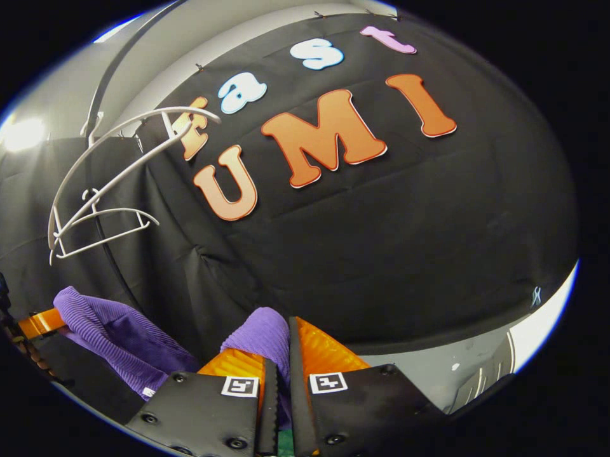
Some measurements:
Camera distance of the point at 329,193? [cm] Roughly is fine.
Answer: 68
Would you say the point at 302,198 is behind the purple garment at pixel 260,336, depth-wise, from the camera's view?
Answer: yes
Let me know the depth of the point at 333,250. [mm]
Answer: 762
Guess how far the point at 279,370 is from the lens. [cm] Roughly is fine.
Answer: 7
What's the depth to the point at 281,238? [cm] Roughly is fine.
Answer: 81
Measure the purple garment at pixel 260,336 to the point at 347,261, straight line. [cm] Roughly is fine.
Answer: 70
